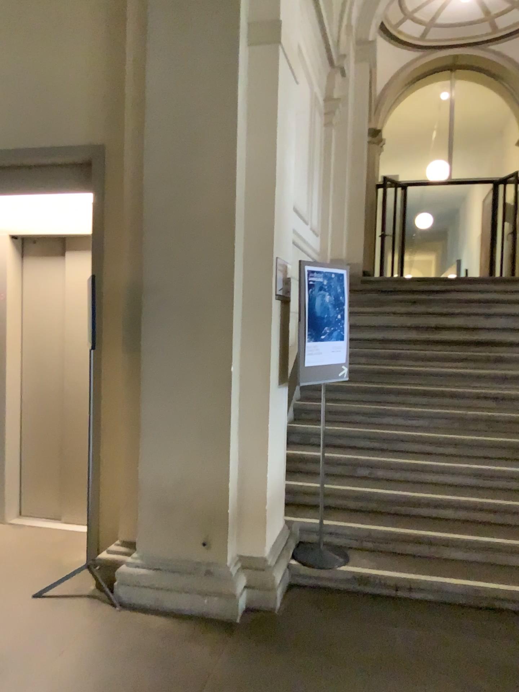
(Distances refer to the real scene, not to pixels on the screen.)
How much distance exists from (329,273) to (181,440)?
4.50 ft

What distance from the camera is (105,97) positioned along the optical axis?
12.1 ft

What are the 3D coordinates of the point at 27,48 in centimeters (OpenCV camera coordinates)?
(-153, -192, 380)

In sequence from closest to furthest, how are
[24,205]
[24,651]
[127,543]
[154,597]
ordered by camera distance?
[24,651] → [154,597] → [127,543] → [24,205]

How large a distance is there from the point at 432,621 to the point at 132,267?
2.51 m

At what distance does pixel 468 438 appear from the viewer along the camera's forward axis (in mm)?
4367

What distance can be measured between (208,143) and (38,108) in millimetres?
1470

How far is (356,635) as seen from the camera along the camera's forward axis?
2.89 meters

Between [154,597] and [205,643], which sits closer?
[205,643]

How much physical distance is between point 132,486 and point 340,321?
1.62 m

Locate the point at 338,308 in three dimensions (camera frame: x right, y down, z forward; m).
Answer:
(0.50, -0.19, 3.64)

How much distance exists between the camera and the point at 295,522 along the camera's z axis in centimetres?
388

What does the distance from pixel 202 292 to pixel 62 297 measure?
69.3 inches

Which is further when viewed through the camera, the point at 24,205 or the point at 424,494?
the point at 24,205

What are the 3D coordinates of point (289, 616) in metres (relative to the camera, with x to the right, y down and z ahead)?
(0.16, 1.48, 3.06)

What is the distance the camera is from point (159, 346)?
3182 millimetres

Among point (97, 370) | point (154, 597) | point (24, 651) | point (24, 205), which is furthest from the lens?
point (24, 205)

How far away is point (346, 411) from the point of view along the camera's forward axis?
16.0 feet

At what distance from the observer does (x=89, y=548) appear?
12.3 ft

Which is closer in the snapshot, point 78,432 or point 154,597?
point 154,597

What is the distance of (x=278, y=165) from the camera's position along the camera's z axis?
319 cm

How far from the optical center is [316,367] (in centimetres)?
348

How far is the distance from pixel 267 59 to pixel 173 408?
6.53 ft
